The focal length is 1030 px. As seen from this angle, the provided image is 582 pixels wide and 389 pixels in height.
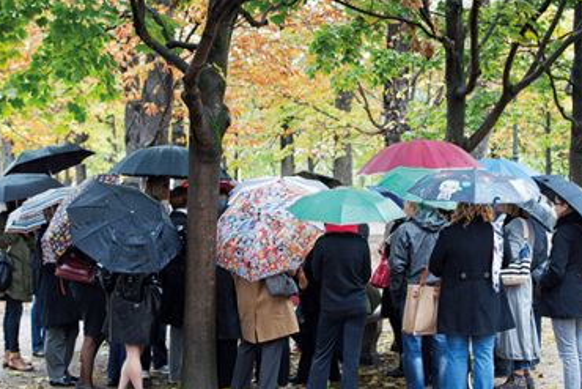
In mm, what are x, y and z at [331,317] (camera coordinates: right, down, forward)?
(341, 1045, 8756)

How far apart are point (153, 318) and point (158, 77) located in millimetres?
7298

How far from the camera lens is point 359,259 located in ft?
28.5

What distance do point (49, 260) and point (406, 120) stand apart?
13804mm

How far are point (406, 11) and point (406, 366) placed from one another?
5.49 meters

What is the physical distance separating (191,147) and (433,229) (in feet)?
7.70

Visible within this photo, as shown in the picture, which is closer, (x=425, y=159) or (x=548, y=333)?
(x=425, y=159)

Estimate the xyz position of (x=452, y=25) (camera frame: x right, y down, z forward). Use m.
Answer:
(2.09, -2.18, 13.32)

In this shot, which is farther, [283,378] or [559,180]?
[283,378]

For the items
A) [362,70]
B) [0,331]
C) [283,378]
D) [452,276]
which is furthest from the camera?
[362,70]

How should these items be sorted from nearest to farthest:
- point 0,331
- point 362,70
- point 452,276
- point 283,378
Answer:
point 452,276, point 283,378, point 0,331, point 362,70

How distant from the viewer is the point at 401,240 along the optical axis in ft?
31.4

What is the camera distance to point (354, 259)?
28.5 feet

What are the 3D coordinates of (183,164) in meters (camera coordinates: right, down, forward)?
(-1.11, -0.31, 10.60)

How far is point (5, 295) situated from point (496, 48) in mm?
8752

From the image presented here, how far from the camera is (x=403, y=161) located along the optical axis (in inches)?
428

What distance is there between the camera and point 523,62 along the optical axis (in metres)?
19.2

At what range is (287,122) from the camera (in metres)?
24.6

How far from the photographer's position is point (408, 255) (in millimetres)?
9582

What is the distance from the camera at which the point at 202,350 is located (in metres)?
9.15

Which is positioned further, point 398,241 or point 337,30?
point 337,30

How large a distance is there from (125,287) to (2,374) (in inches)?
113

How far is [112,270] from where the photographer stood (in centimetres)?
865
